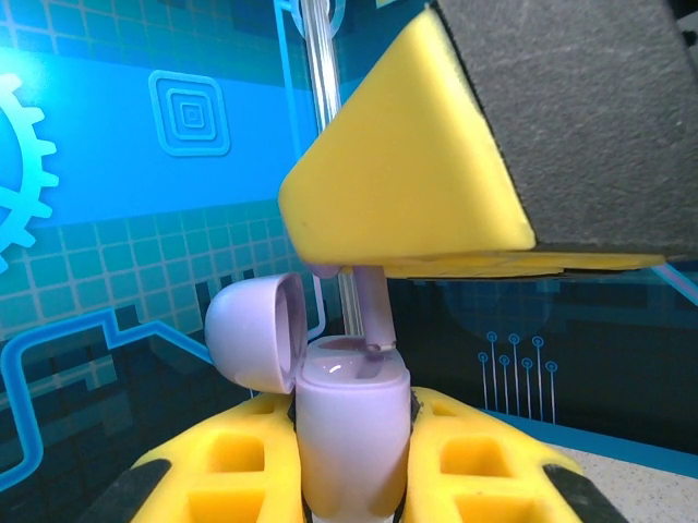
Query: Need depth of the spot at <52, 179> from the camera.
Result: 476 mm.
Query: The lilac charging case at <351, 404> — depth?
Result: 65 mm.
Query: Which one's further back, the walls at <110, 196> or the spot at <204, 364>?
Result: The spot at <204, 364>.
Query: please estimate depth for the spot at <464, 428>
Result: 70 mm.
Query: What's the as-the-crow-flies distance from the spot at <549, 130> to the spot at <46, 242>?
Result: 553 mm.
